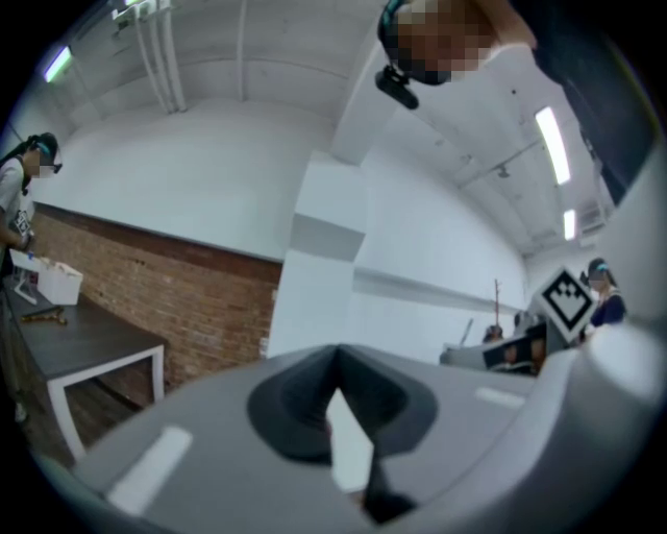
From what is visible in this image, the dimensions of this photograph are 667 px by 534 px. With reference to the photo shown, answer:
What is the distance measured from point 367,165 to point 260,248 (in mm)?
1172

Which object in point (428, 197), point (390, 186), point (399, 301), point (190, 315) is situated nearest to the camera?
point (190, 315)

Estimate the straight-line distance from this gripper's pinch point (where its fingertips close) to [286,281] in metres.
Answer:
0.720

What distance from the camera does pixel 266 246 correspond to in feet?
2.736

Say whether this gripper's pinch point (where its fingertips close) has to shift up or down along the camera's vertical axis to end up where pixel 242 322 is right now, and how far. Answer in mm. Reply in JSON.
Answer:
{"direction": "down", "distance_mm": 270}

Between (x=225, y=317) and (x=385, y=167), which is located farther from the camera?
(x=385, y=167)

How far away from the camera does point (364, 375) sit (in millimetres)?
79

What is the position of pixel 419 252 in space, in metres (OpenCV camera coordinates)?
(0.710, -0.125, 1.210)

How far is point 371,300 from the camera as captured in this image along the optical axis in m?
1.115

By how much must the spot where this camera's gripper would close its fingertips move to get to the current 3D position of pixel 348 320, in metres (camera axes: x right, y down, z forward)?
(0.091, 0.302, 0.916)

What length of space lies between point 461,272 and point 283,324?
174.7 centimetres

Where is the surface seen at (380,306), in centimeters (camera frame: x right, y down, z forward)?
(35.1, 28.5, 113.2)

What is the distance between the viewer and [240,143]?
886mm

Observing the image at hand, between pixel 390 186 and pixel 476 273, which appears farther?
pixel 476 273

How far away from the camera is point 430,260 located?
1246mm

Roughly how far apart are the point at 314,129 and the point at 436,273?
66.29 inches

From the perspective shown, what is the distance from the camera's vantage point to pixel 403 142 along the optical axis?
151.2 cm

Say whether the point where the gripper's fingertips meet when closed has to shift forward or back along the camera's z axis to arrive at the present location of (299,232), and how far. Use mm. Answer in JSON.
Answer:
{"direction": "forward", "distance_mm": 666}

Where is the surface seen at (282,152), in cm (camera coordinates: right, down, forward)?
(-37.8, -85.7, 98.6)

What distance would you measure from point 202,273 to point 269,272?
1.380 feet

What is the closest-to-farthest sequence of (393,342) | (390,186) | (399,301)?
(393,342), (399,301), (390,186)

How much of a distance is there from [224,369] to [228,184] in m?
1.140

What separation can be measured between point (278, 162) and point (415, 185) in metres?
1.349

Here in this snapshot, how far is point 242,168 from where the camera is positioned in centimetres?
86.2

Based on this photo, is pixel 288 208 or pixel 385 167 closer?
pixel 288 208

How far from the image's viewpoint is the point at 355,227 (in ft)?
2.662

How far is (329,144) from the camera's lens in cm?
116.1
